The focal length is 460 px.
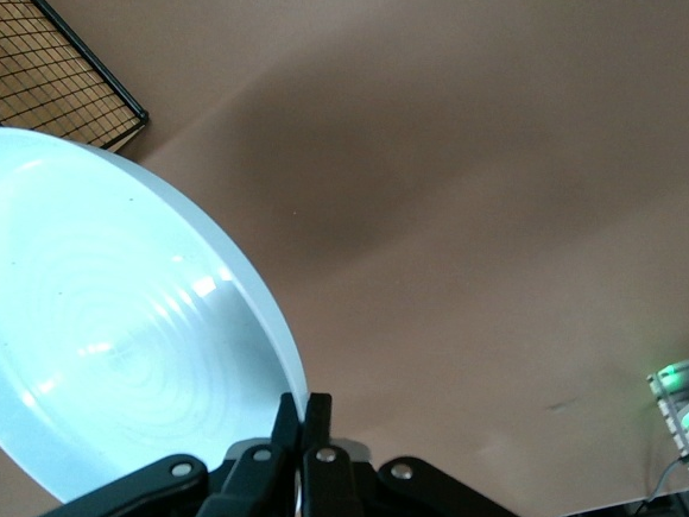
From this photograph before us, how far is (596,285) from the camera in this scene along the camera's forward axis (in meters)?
0.504

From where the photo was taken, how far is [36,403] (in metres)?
0.214

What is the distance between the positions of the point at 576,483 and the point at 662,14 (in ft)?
2.086

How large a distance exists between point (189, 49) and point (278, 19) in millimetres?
87

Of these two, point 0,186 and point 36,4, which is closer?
point 0,186

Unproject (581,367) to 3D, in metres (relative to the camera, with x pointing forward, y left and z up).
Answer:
(0.570, -0.293, -0.135)

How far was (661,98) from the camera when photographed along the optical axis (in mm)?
396

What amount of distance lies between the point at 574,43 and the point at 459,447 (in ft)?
1.781

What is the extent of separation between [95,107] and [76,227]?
275 millimetres

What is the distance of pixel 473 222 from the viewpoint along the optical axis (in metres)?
0.477

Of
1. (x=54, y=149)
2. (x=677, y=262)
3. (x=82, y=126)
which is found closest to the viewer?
(x=54, y=149)

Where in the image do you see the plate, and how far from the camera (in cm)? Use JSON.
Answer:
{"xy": [100, 327], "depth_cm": 19.3}

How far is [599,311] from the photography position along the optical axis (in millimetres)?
522

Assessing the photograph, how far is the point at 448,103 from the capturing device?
16.37 inches

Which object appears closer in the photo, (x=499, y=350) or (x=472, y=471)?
(x=499, y=350)

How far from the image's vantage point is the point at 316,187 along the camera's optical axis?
472 mm

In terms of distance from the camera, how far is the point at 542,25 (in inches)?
14.77

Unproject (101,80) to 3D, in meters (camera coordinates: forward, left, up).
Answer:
(0.417, 0.224, 0.165)
